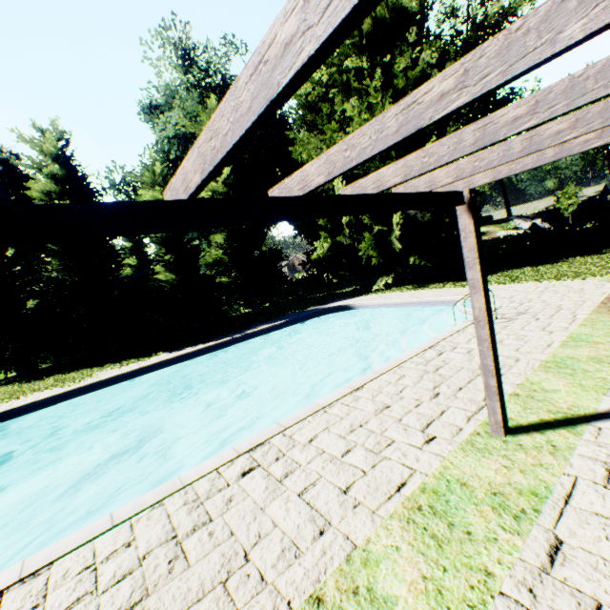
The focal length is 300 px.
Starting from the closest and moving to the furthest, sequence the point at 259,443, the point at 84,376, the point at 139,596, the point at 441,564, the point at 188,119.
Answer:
the point at 441,564 → the point at 139,596 → the point at 259,443 → the point at 84,376 → the point at 188,119

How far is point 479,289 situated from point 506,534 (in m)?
2.38

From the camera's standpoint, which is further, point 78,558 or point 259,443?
point 259,443

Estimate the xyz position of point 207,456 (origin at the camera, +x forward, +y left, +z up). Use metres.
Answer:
(9.63, 3.09, -4.77)

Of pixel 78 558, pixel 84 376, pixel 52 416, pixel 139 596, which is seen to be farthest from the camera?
pixel 84 376

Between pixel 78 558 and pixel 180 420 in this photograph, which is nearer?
pixel 78 558

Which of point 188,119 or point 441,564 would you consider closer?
point 441,564

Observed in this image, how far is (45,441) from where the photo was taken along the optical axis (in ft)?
35.8

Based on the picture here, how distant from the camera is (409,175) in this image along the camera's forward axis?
7.62 ft

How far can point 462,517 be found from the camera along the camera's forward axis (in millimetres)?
2830

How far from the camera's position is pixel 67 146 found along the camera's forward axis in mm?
18328

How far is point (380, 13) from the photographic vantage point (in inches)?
695

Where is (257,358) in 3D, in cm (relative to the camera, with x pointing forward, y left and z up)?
(1592, 246, -281)

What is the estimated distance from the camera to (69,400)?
11.3 m

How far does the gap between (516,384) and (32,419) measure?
14489 mm

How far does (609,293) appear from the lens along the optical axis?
9.08 m

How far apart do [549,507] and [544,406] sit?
1930mm

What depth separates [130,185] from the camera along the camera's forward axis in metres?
29.7

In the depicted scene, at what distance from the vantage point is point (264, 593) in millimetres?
2516

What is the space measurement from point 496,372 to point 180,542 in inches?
159

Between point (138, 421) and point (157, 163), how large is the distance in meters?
16.6

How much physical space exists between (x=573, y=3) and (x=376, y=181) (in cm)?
165

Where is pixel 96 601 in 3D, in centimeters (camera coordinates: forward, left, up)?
(275, 188, -268)
